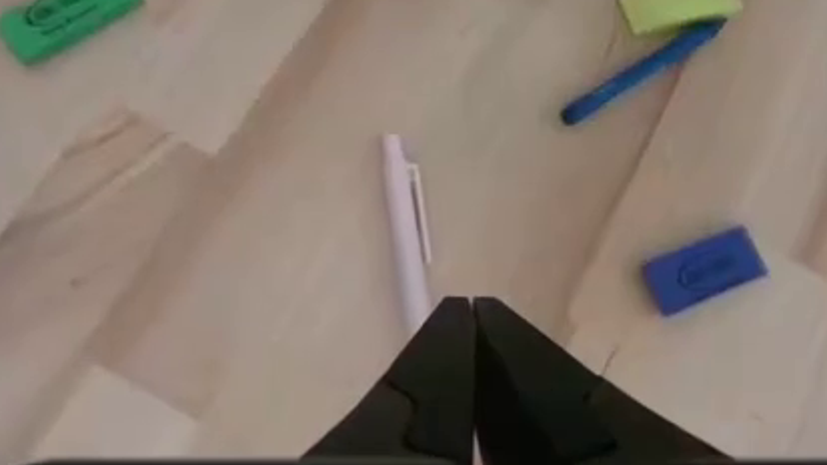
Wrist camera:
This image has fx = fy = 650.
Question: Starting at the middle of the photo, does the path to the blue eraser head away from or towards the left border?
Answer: away from

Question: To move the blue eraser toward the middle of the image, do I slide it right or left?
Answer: left

